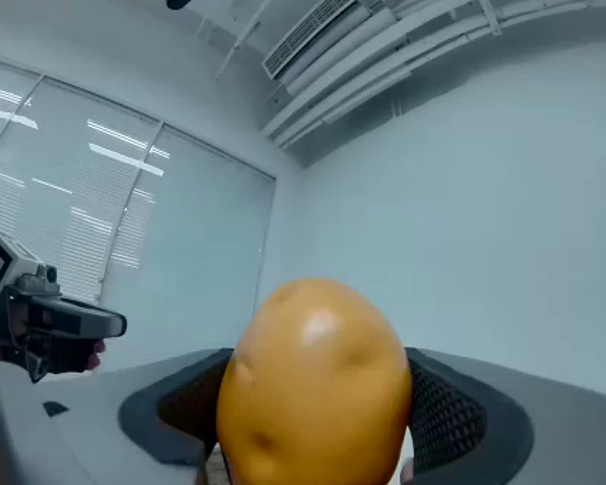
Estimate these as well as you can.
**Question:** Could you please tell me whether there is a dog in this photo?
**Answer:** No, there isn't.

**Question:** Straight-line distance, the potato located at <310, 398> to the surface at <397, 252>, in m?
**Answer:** 1.31 m

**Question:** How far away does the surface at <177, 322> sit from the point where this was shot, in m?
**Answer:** 1.36 m

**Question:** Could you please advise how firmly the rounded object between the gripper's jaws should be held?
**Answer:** Gently but securely, to avoid bruising it.

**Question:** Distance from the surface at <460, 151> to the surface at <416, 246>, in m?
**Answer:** 0.66 m

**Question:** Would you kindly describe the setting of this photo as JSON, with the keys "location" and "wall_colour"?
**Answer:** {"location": "indoor room", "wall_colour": "white"}

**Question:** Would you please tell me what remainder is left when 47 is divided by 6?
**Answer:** The remainder is 5, since 6 times 7 is 42.

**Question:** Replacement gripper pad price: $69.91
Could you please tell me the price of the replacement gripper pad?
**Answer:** $69.91

